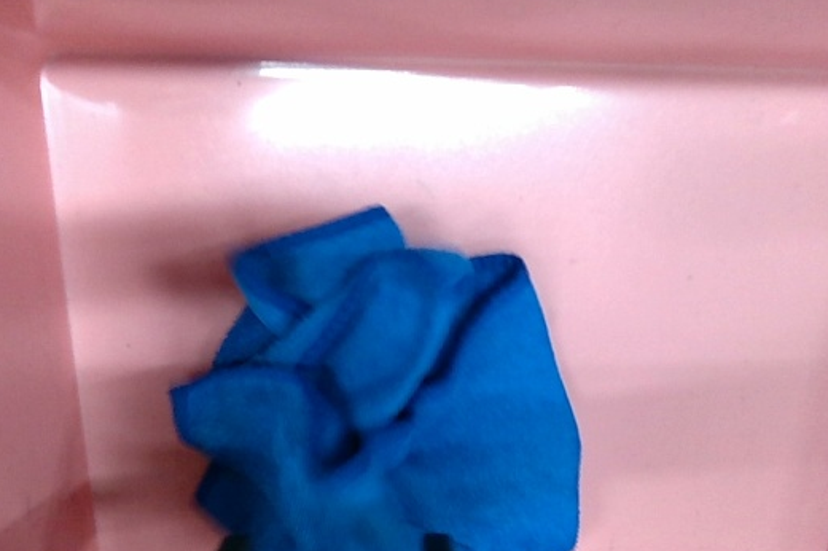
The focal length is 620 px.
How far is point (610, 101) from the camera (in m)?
0.199
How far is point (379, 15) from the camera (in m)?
0.154
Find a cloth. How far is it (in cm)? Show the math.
Position in the image: (381, 403)
Edge pixels: (209, 468), (555, 362)
Size in the image = √((555 − 209)² + (468 − 362)²) = 362 px
Real size ≈ 12.9 cm
Distance = focal length × real size ÷ size in the image = 620 × 12.9 ÷ 362 = 22.1 cm
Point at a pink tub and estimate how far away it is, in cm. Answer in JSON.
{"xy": [88, 125], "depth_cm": 19.0}
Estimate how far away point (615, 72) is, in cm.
19.4
